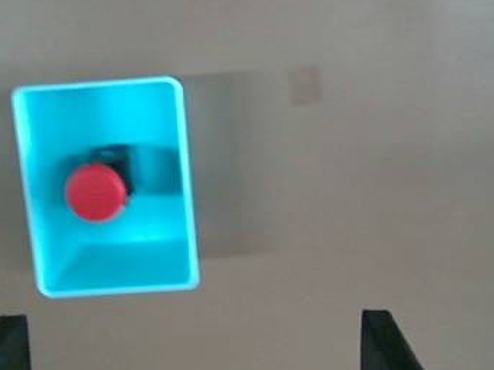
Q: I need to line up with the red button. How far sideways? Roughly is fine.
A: 3 inches left
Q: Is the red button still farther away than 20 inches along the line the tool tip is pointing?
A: no
